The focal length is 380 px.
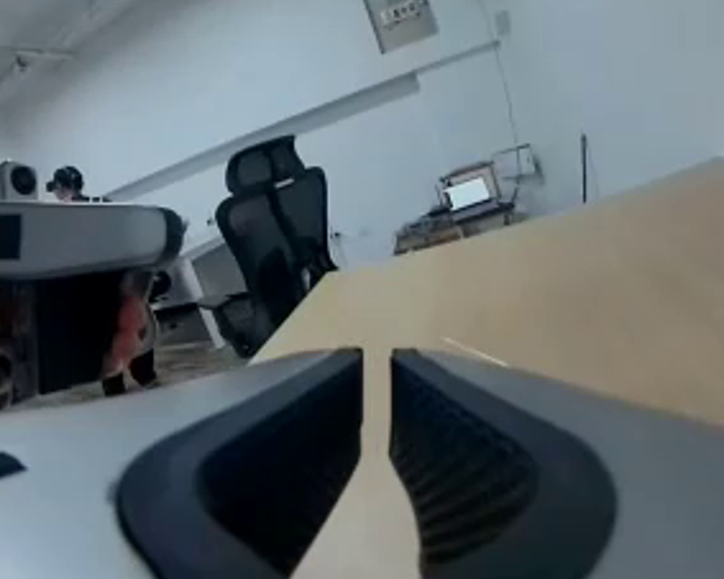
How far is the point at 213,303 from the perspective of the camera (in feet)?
4.597

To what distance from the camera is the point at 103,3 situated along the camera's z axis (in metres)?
2.101

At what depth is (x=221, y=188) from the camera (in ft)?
9.651

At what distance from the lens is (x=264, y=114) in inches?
99.92

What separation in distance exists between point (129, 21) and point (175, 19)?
0.520 metres

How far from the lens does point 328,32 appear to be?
7.105ft

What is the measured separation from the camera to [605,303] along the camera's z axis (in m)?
0.422

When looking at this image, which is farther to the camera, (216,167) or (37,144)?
(37,144)

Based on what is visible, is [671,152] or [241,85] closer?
[671,152]

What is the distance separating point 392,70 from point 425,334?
2232mm

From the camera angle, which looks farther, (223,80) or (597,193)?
(223,80)

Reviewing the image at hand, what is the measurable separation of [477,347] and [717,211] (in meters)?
0.444

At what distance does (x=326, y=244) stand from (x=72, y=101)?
336.8 centimetres

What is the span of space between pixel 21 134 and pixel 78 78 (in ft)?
4.077

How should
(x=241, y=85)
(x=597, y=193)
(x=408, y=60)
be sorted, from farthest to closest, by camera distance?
(x=241, y=85) → (x=408, y=60) → (x=597, y=193)

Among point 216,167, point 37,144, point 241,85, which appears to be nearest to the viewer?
point 241,85

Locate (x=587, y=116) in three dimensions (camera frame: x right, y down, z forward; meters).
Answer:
(0.920, -0.645, 1.307)

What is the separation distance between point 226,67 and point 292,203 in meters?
1.927

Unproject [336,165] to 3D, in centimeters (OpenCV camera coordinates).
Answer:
(-18.5, -86.9, 263.5)

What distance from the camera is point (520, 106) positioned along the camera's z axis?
84.57 inches

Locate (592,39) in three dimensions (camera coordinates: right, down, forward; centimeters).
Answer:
(77.1, -76.5, 96.0)

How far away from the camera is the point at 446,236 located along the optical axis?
2.416 m

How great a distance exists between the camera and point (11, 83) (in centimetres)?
282.6
